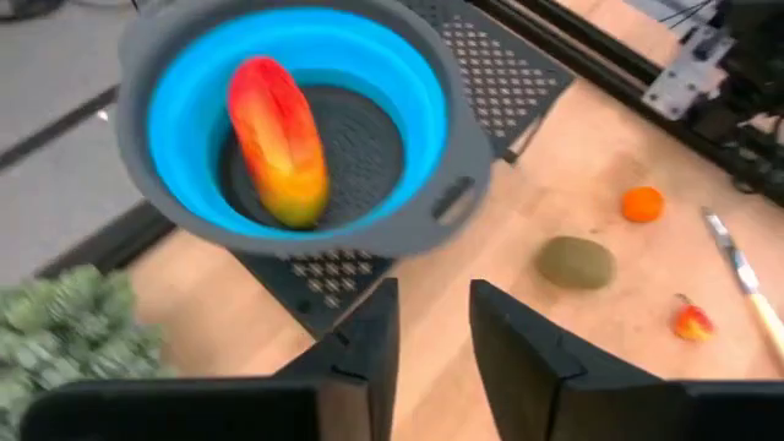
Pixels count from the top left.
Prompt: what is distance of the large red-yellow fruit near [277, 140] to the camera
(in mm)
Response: 240 millimeters from the camera.

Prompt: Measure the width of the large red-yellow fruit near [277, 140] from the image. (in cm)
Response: I'd put it at 5.0 centimeters.

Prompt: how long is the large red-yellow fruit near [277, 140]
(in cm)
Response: around 11.5 centimeters

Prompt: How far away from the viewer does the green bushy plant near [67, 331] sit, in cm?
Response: It's about 26.6 centimeters away.

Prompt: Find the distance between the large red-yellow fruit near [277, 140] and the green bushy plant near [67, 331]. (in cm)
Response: 19.7 centimeters

